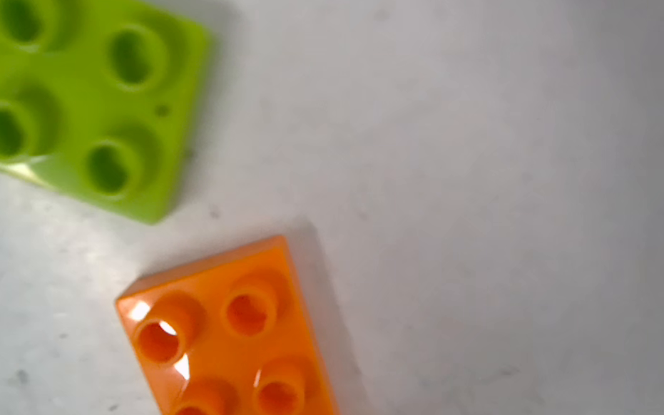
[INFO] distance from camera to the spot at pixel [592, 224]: 0.092 meters
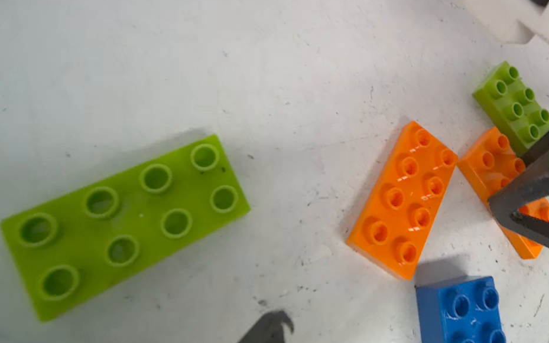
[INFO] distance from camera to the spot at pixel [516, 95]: 0.204 meters
